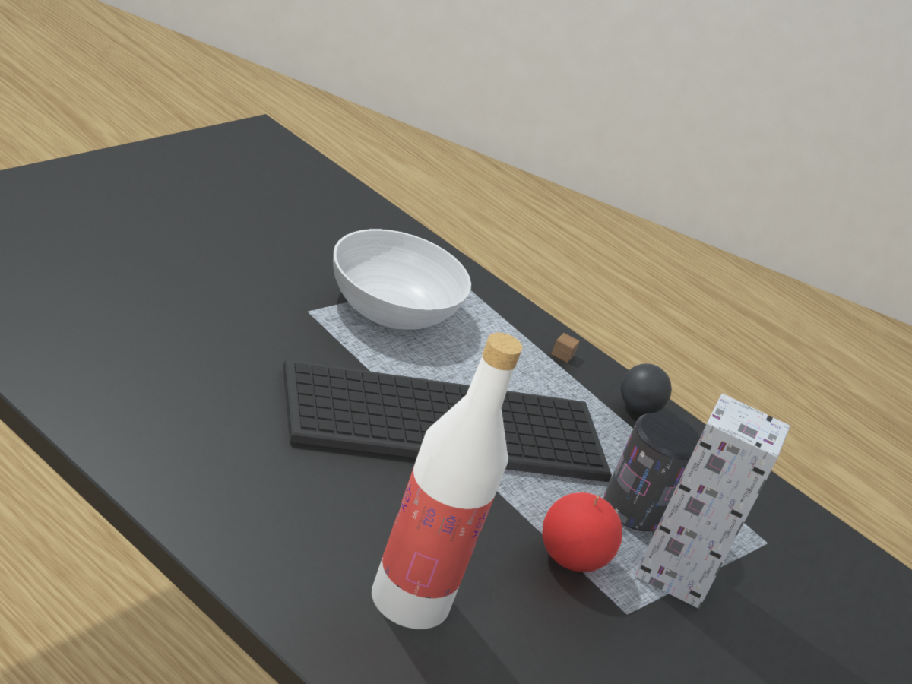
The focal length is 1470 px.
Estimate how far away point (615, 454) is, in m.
1.663
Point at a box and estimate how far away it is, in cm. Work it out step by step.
Pixel: (712, 500)
Opposite edges: (668, 593), (756, 410)
Size in pixels = sqrt((756 - 668)^2 + (593 - 410)^2) = 203 px
Actual size ≈ 21.3 cm
Distance = focal length * actual size / size in pixels = 1470 * 21.3 / 203 = 154.2 cm
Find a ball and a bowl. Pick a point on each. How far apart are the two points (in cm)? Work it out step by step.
Ball: at (646, 388), depth ≈ 170.9 cm
Bowl: at (399, 278), depth ≈ 181.8 cm
Gap in the image plane ≈ 32.1 cm
Depth gap = 181.8 - 170.9 = 10.9 cm
Distance = sqrt(gap in the image plane^2 + depth gap^2) = sqrt(32.1^2 + 10.9^2) = 33.9 cm
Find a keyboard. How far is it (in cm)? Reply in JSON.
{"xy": [419, 403], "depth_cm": 160.8}
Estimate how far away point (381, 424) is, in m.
1.557
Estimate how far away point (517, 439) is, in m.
1.604
